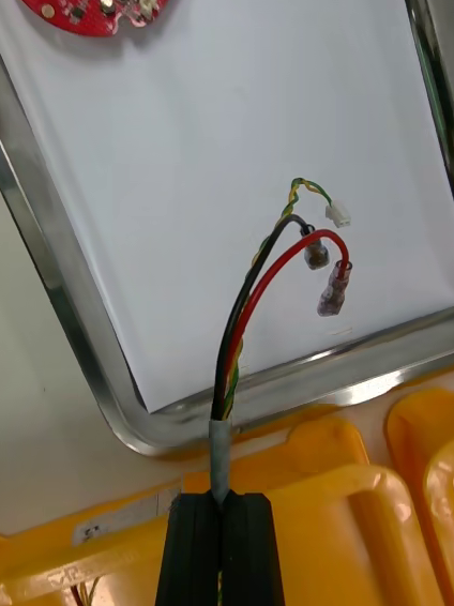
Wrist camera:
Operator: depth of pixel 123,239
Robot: Its depth is about 243 millimetres.
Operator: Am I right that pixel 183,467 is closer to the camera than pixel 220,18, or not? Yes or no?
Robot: No
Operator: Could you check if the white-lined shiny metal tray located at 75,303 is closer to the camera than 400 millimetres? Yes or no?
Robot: Yes
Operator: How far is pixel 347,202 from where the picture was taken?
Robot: Its depth is about 241 millimetres.
